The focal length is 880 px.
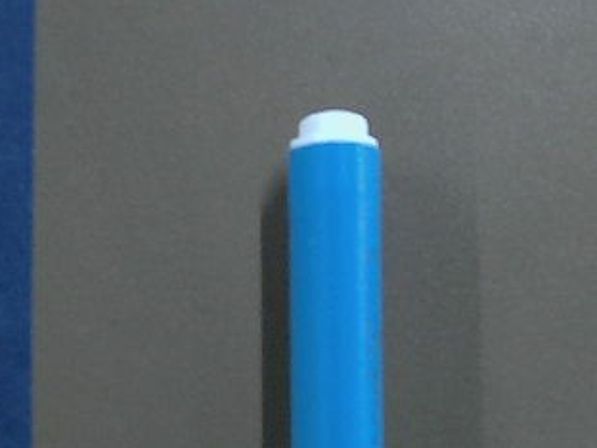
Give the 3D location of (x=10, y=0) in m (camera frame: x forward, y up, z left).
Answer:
(0.168, 0.043, 0.055)

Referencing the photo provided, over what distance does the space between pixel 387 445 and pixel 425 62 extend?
0.237ft

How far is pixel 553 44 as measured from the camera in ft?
0.559

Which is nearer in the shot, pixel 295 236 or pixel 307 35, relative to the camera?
pixel 295 236

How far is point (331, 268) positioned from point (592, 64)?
0.222ft

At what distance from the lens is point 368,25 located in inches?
6.69

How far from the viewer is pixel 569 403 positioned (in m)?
0.163

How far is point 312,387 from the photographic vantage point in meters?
0.143

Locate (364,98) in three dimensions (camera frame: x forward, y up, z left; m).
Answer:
(0.168, 0.024, -0.012)

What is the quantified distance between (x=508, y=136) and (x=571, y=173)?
1.4 centimetres

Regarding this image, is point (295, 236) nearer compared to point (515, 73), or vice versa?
point (295, 236)

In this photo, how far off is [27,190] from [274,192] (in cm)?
4.6

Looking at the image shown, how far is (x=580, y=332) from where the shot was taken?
0.541ft

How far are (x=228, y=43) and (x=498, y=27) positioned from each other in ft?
0.168

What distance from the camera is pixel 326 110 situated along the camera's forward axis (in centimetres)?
16.8

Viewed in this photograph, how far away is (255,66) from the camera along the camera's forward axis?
0.168 m

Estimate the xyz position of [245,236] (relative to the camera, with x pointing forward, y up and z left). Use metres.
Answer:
(0.165, -0.002, 0.010)

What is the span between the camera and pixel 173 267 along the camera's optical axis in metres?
0.164

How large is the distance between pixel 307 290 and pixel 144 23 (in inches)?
2.46

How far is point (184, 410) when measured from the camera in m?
0.162
